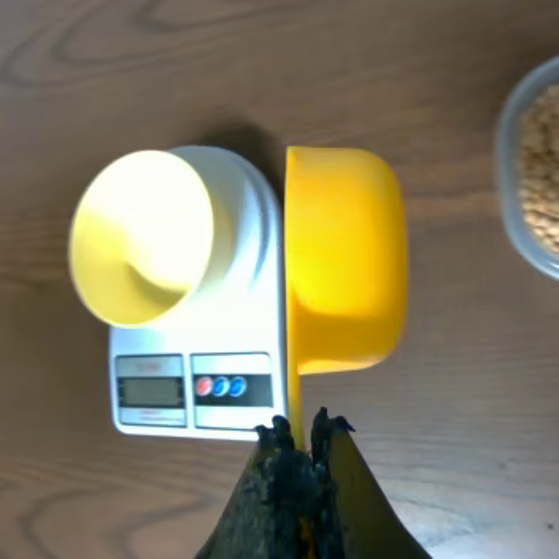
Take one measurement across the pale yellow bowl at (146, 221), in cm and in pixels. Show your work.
Actual size ≈ 12.0 cm
Edges: (113, 325), (170, 153)
Size in pixels = √((170 - 113)² + (325 - 153)²) = 181 px
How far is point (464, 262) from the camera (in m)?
0.331
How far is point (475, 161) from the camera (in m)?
0.337
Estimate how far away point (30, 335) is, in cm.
49.0
